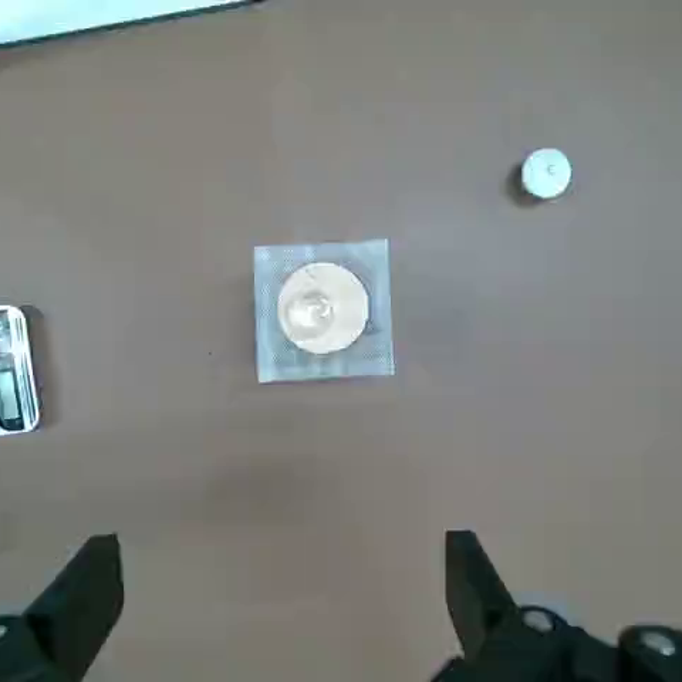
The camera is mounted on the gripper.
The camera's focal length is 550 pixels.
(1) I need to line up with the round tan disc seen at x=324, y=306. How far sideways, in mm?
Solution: It comes to 13 millimetres right.
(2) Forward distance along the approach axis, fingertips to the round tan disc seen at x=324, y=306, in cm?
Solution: 35.5 centimetres more.
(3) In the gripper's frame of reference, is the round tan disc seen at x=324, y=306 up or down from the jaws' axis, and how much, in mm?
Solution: Move 48 millimetres up.
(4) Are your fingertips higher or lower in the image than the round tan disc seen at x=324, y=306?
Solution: In the image, the fingertips appear lower than the round tan disc seen at x=324, y=306.
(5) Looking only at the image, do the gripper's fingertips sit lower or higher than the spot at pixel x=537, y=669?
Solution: In the image, the gripper's fingertips appear higher than the spot at pixel x=537, y=669.
